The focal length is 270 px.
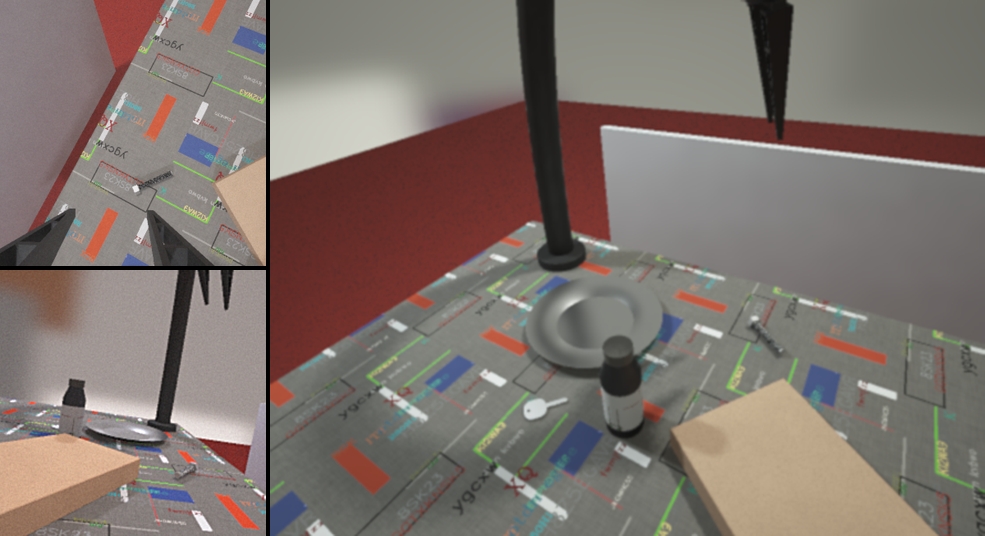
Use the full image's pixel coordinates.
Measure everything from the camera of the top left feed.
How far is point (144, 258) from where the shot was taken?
40.7 cm

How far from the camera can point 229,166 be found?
16.75 inches

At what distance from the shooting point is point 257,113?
0.44 m

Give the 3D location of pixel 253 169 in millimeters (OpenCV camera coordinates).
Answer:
(174, 53, 393)

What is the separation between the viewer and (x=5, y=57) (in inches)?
24.13

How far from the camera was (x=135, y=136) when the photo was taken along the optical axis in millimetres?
445

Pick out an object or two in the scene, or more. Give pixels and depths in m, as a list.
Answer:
- bolt (159, 178): 0.417 m

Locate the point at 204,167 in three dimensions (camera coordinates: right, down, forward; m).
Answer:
(0.114, 0.056, 0.428)

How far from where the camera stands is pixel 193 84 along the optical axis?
0.46 m

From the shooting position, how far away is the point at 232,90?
44.9cm

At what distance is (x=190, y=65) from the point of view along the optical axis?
0.46m
